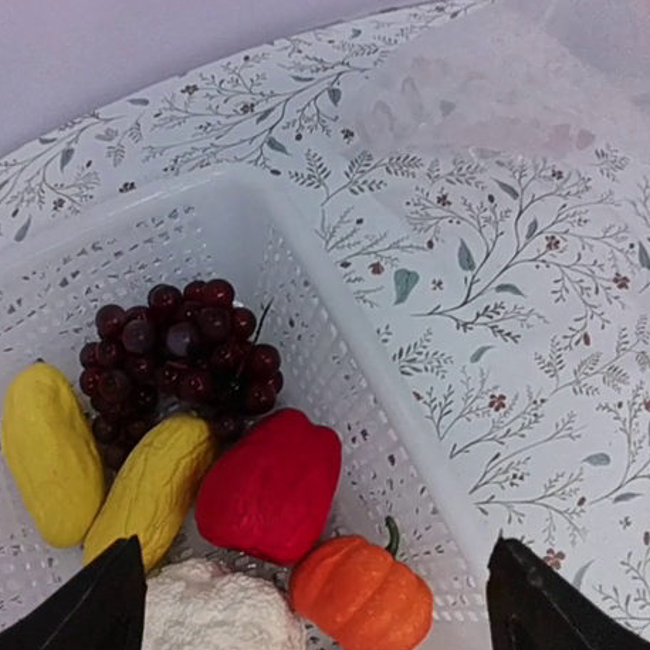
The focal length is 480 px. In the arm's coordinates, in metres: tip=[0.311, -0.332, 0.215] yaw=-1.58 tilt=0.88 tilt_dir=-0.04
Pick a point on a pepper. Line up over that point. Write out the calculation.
Pepper: pixel (264, 503)
Spot straight below the gripper: (307, 548)
Offset right in the picture ≈ -0.021 m
Offset up in the picture ≈ 0.023 m
Picture right, in the arm's axes = (cos(yaw), sin(yaw)) = (cos(-1.58), sin(-1.58)) = (-0.009, -1.000)
Picture up, in the arm's axes = (-sin(yaw), cos(yaw)) = (1.000, -0.009)
Move = offset right * picture right + offset up * picture up = -0.021 * (-0.009, -1.000) + 0.023 * (1.000, -0.009) = (0.023, 0.021) m
Target = tip + move = (0.311, -0.332) + (0.023, 0.021) = (0.334, -0.311) m
Length of the move = sqrt(0.023^2 + 0.021^2) = 0.031 m
Already lined up (within 0.02 m)? 0.031 >= 0.02, so no
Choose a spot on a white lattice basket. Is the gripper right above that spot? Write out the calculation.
White lattice basket: pixel (24, 307)
Spot straight below the gripper: (307, 548)
Offset right in the picture ≈ -0.184 m
Offset up in the picture ≈ 0.134 m
Picture right, in the arm's axes = (cos(yaw), sin(yaw)) = (cos(-1.58), sin(-1.58)) = (-0.009, -1.000)
Picture up, in the arm's axes = (-sin(yaw), cos(yaw)) = (1.000, -0.009)
Move = offset right * picture right + offset up * picture up = -0.184 * (-0.009, -1.000) + 0.134 * (1.000, -0.009) = (0.136, 0.183) m
Target = tip + move = (0.311, -0.332) + (0.136, 0.183) = (0.447, -0.149) m
Length of the move = sqrt(0.136^2 + 0.183^2) = 0.228 m
Lined up (within 0.02 m)? 0.228 >= 0.02, so no
